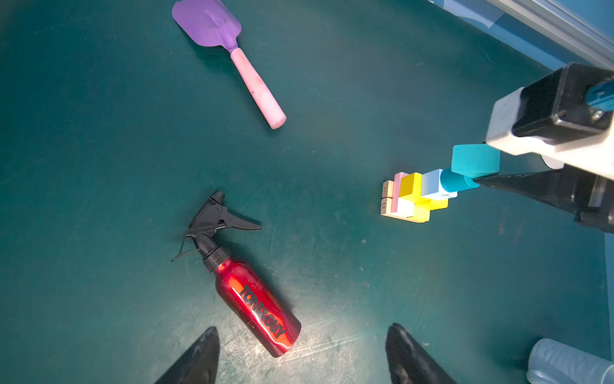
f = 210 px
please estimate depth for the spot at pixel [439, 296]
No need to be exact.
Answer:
362 mm
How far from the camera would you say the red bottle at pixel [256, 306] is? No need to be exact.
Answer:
239 mm
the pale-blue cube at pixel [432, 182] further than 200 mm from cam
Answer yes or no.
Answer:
Yes
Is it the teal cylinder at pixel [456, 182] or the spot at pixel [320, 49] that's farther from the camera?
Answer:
The spot at pixel [320, 49]
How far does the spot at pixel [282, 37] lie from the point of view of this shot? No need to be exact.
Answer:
330 mm
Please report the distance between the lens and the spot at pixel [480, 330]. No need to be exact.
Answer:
379 mm
